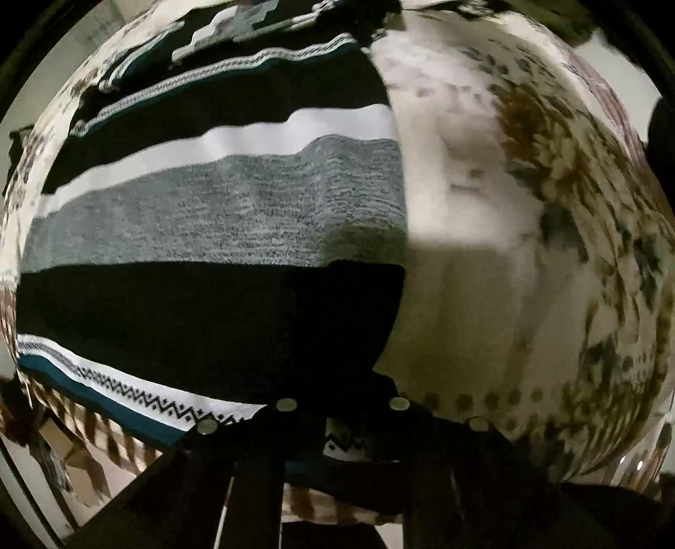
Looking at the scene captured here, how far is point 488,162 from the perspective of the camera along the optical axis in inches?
6.82

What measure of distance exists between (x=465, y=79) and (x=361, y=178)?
7.92 inches

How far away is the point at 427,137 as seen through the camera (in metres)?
0.178

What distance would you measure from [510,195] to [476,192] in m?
0.035

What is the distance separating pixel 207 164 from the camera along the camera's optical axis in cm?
16.7

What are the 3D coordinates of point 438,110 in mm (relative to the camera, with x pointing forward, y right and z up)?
(184, 90, 158)

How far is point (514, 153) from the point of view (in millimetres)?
174

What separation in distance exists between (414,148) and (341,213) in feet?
0.278

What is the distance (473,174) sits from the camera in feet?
0.563

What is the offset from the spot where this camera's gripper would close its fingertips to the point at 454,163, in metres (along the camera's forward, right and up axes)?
(0.043, 0.091, 0.129)

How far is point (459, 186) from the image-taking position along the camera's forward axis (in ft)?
0.558

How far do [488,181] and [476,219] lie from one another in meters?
0.040

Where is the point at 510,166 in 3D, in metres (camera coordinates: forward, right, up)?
(0.172, 0.150, 0.102)

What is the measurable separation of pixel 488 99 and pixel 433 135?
0.107 metres

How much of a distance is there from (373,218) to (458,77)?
0.714 feet

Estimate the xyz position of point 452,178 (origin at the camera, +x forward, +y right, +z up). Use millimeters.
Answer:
(171, 86, 80)

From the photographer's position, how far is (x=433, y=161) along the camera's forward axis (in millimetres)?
174

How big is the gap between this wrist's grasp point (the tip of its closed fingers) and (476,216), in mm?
136

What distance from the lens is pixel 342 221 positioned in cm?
15.9

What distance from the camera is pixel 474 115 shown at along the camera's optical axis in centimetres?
18.3
